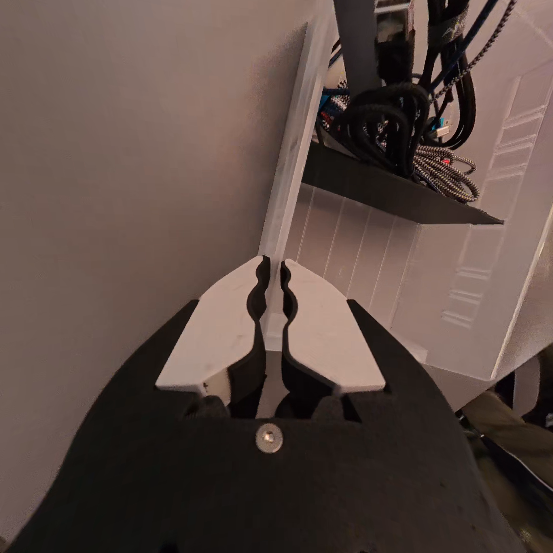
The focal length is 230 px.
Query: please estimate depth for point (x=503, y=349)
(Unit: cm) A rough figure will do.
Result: 20
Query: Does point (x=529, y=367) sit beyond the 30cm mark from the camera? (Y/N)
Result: Y
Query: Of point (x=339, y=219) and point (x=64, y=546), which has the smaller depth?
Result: point (x=64, y=546)
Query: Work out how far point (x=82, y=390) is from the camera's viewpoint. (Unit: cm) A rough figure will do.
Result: 20
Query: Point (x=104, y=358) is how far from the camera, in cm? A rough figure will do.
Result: 20
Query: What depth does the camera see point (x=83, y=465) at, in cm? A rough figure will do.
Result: 5
